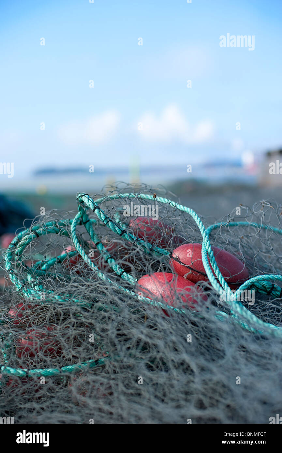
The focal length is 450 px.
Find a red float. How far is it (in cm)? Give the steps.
Pixel: (198, 270)
Edge pixels: (172, 256), (248, 274)
Size in the image = √((248 - 172)² + (274 - 256)²) = 78 px
Real size ≈ 12.5 cm
Depth = focal length × real size / size in the image = 450 × 12.5 / 78 = 72.1 cm
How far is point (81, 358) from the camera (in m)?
0.641
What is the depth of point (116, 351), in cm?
62.2
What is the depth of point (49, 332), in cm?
65.1
